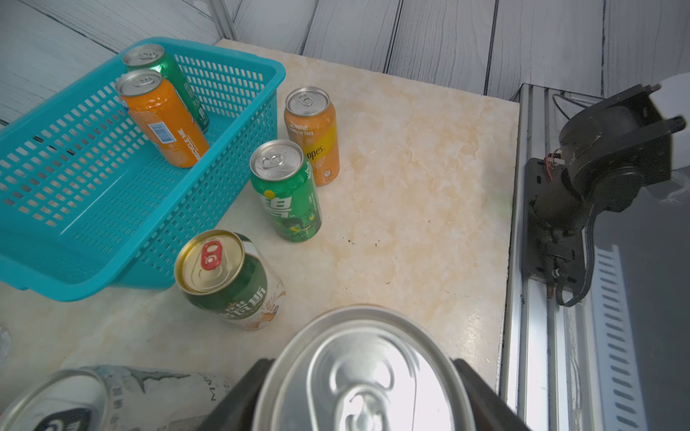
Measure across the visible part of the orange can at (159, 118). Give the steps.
Real size ≈ 6.1 cm
Edges: (142, 130), (183, 103)
Apparent size = √((183 - 142)² + (130 - 103)²) = 49 px
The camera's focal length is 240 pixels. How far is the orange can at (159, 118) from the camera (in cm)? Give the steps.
Depth = focal length × real size / apparent size = 240 × 6.1 / 49 = 29.9 cm
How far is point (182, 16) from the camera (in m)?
0.520
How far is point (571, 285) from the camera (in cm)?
28.8
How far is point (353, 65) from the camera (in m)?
0.584
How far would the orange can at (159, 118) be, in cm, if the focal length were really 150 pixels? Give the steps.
Depth = focal length × real size / apparent size = 150 × 6.1 / 49 = 18.7 cm
